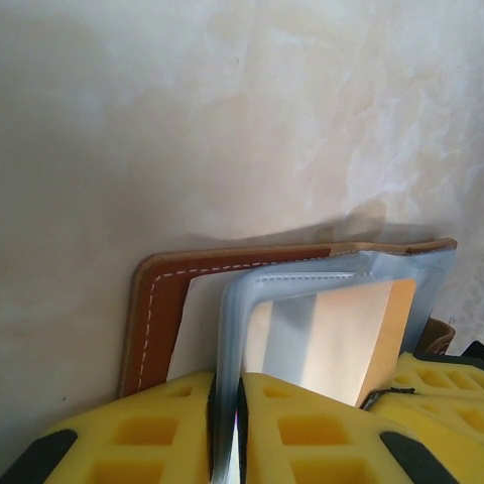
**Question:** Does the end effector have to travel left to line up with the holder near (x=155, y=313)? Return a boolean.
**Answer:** True

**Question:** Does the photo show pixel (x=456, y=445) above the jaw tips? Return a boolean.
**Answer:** False

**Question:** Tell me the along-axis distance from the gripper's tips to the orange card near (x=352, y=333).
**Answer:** Approximately 1.4 cm

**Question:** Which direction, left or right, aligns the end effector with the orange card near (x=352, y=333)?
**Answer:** Right

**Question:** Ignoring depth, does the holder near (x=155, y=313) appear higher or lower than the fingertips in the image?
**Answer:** Higher

